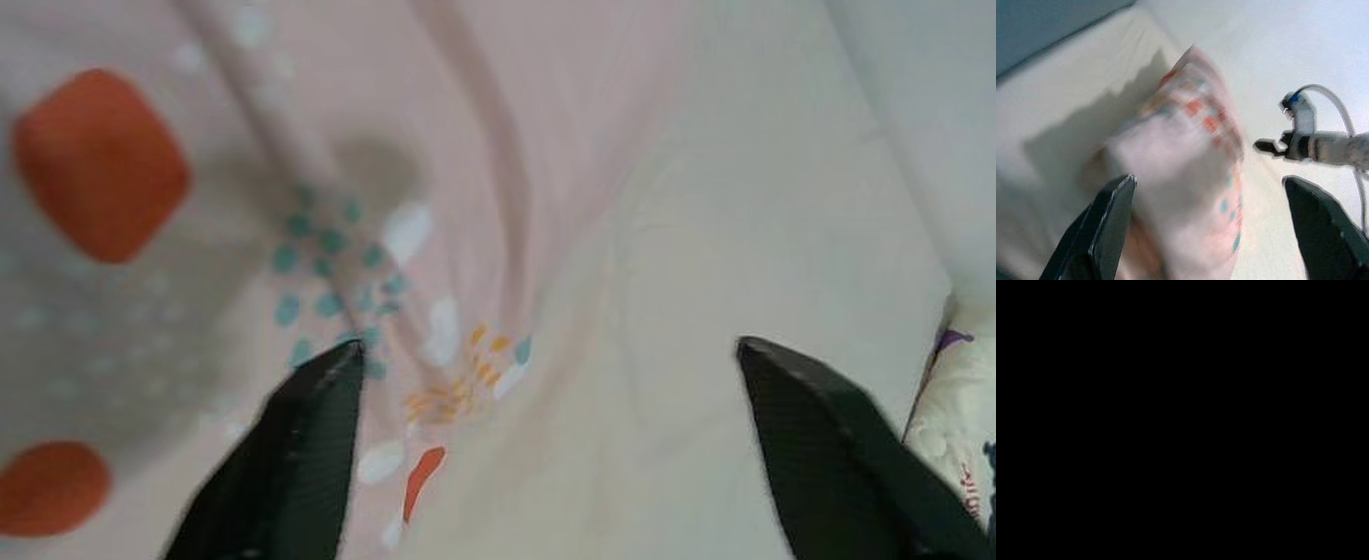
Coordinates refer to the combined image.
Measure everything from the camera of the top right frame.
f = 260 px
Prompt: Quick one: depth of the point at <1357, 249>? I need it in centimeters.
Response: 6.8 centimeters

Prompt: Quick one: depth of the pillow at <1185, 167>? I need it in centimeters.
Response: 39.5 centimeters

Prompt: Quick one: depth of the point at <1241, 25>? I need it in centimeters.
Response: 84.0 centimeters

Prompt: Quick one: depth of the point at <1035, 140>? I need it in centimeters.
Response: 39.4 centimeters

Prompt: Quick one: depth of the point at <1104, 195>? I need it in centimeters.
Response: 8.8 centimeters

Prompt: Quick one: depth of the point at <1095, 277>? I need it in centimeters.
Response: 7.3 centimeters

